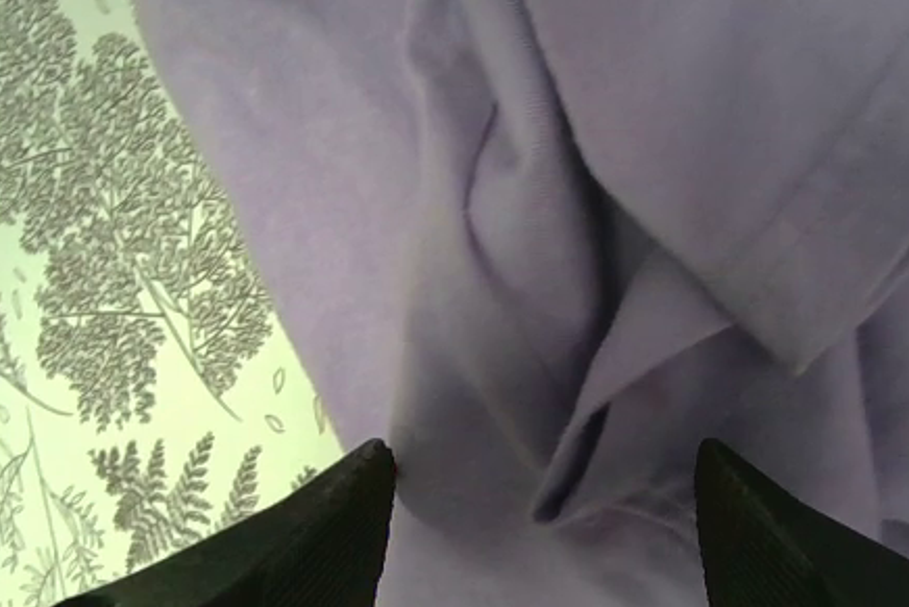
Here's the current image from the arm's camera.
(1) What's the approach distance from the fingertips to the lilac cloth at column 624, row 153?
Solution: 2.8 centimetres
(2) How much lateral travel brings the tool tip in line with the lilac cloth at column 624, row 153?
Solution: 1.3 centimetres to the right
